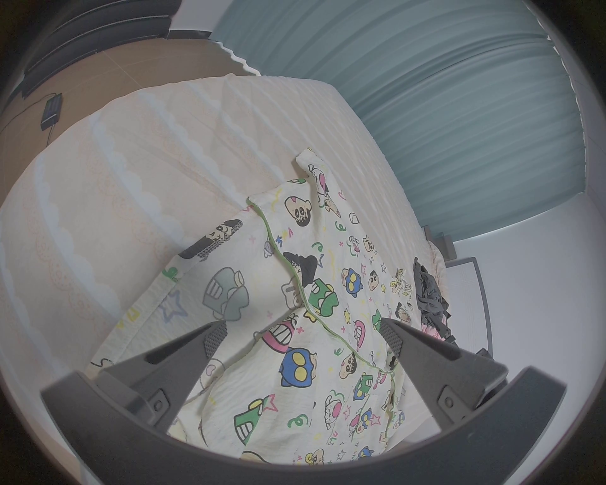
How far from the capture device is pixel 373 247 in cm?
35.4

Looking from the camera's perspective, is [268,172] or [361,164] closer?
[268,172]

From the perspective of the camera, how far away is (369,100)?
93.7 cm

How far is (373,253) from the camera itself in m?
0.347

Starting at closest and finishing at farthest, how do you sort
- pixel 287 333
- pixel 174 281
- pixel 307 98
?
pixel 174 281
pixel 287 333
pixel 307 98

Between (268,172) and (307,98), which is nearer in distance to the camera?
(268,172)

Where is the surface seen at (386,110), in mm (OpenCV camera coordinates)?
(642, -994, 944)

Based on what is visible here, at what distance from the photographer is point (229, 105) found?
7.67 inches

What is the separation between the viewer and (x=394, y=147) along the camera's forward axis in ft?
3.713

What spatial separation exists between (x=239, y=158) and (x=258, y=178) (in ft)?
0.118

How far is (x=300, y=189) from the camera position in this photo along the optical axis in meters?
0.224

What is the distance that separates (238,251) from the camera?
150 mm

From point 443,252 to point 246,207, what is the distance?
211.2cm

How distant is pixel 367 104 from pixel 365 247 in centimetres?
128.6

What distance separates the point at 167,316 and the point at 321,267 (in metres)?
0.175

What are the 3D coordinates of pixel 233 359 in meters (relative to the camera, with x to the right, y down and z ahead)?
(-0.058, 0.100, 0.114)

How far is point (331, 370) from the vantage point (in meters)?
0.174

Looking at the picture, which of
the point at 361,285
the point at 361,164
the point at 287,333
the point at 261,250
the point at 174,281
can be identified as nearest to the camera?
the point at 174,281

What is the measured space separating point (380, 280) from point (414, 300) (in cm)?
34.8

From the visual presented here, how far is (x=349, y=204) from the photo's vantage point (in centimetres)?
34.1

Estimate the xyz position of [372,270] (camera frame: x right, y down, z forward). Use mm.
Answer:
(150, 60, 326)

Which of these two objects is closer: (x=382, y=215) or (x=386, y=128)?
(x=382, y=215)
